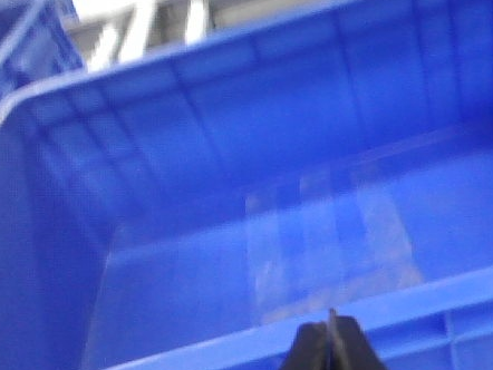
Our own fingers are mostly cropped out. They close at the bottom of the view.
In the left-right direction, how far is the crate at x=434, y=156 from the fingers in inches? Tell me briefly.

4.0 inches right.

